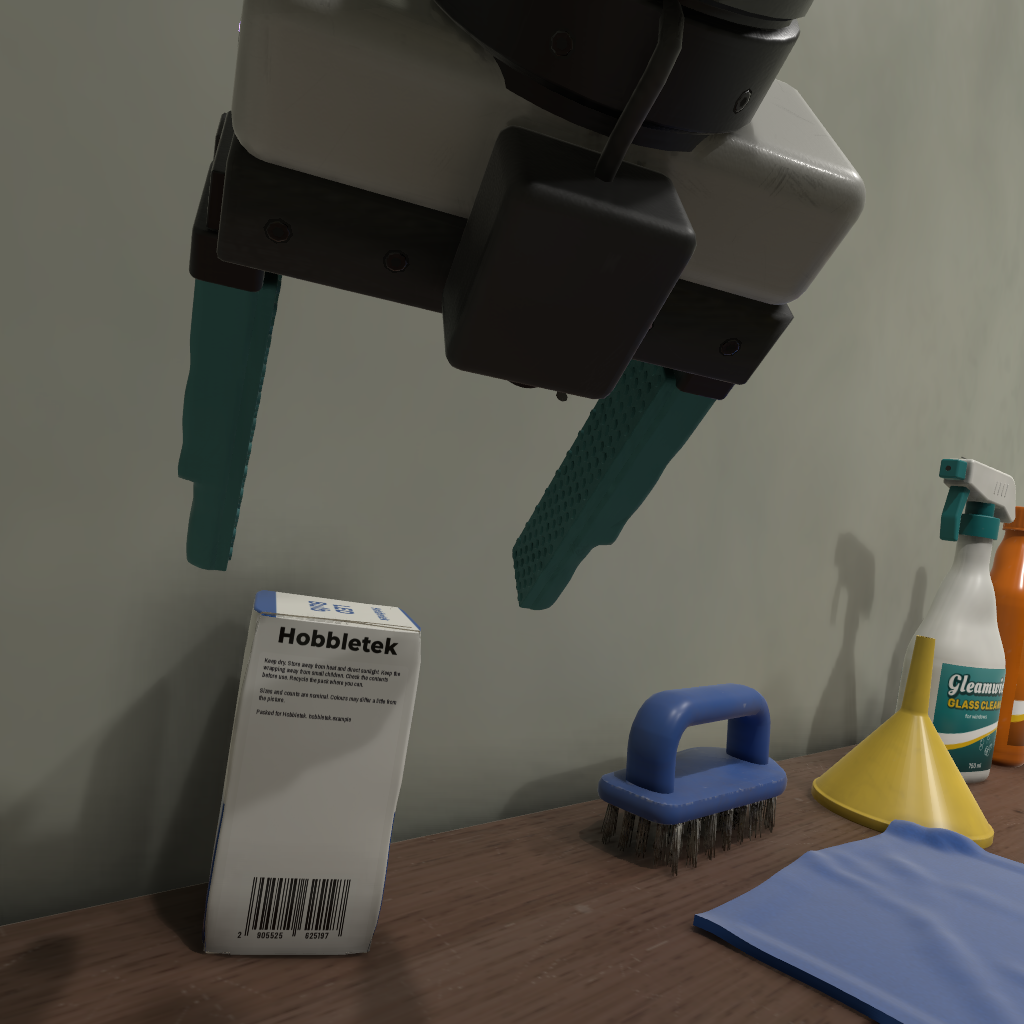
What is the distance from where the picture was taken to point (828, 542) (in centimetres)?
72.8

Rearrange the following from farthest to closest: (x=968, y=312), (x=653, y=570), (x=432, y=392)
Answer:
(x=968, y=312) → (x=653, y=570) → (x=432, y=392)

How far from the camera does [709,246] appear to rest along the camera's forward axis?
0.497ft

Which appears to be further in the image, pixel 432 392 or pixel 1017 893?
pixel 1017 893

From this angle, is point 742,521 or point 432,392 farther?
point 742,521

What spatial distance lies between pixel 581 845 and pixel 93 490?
0.953 feet

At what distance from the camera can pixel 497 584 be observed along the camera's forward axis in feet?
1.462

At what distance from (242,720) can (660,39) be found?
240 mm

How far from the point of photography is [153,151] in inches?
11.76

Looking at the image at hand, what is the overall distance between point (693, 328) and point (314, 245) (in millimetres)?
76

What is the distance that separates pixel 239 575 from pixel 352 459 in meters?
0.072

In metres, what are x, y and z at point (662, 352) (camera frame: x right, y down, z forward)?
(0.031, -0.033, 0.171)

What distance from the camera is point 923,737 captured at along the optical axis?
0.555 m

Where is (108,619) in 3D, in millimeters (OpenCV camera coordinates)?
(-150, 40, 306)

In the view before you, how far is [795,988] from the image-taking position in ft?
1.044

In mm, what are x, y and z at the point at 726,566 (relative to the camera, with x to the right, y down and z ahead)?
(159, 40, 611)

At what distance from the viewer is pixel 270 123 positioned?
5.00 inches

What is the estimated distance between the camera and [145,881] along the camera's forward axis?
1.071ft

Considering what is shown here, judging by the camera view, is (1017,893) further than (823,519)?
No

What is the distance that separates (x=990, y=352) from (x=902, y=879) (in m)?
0.757

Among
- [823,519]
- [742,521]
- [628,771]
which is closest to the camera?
[628,771]

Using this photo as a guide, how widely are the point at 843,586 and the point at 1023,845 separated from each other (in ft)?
0.866

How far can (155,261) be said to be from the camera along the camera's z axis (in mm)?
303
